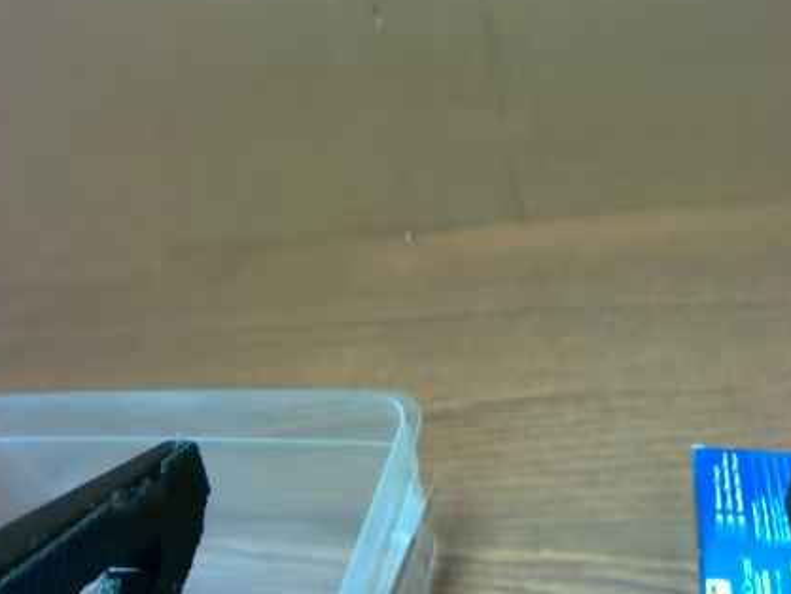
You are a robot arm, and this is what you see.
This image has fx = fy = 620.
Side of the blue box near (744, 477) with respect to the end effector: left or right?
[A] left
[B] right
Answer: [B] right
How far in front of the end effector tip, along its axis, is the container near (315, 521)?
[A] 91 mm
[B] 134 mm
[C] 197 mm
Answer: [C] 197 mm
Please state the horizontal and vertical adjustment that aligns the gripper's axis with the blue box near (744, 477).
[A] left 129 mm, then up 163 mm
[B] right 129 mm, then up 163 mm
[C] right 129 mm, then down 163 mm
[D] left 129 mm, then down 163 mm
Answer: [C] right 129 mm, then down 163 mm
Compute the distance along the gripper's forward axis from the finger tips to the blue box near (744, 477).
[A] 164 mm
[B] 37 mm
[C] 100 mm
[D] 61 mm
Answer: [A] 164 mm
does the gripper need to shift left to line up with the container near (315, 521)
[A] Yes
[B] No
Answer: [A] Yes
